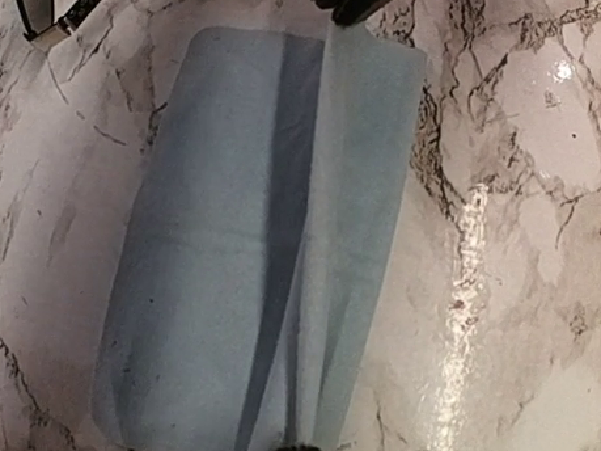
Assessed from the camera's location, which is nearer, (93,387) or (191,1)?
(93,387)

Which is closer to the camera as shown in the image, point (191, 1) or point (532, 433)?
point (532, 433)

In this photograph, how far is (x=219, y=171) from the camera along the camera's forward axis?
127 millimetres

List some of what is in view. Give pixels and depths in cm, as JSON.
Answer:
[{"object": "pale blue cloth", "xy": [241, 256], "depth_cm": 12.2}]

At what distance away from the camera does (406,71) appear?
13.4cm

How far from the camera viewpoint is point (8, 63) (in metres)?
0.14

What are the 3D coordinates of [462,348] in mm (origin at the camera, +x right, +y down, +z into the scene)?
(46, 34, 117)

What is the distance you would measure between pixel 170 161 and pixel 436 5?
0.11m

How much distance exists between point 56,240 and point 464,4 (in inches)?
6.32

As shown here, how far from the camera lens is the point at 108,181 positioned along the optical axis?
0.13 m

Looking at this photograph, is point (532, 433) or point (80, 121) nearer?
point (532, 433)

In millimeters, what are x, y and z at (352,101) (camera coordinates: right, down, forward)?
(16, -38, 131)

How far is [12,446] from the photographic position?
0.361 ft

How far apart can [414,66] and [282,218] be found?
0.216 ft

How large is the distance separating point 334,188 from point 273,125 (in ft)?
0.09

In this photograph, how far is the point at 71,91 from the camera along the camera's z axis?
0.442ft

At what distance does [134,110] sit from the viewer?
133mm

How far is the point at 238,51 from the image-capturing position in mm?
136
